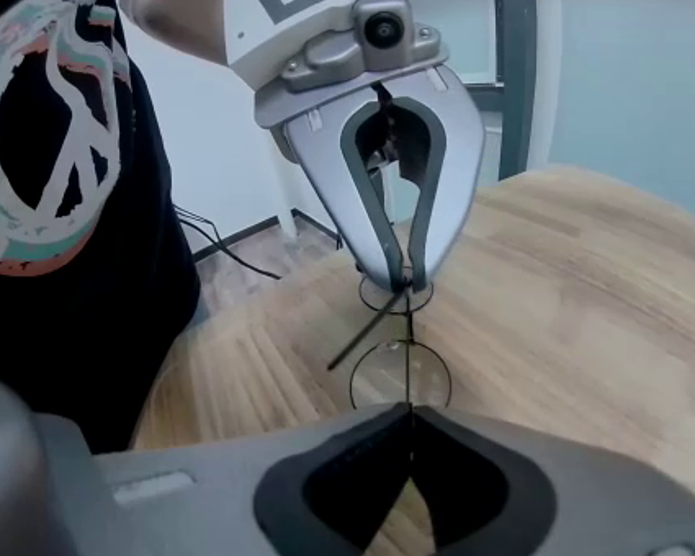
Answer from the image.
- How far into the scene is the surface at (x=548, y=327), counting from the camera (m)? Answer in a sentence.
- The depth of the surface at (x=548, y=327) is 0.124 m.
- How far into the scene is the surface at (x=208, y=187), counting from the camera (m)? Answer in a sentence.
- The depth of the surface at (x=208, y=187) is 1.931 m.
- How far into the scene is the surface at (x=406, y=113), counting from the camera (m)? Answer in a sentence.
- The depth of the surface at (x=406, y=113) is 0.107 m.
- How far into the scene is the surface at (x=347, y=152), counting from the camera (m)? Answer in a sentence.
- The depth of the surface at (x=347, y=152) is 0.111 m.
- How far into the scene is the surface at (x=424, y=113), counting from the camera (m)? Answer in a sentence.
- The depth of the surface at (x=424, y=113) is 0.102 m.
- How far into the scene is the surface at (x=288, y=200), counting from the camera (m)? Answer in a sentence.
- The depth of the surface at (x=288, y=200) is 2.117 m.
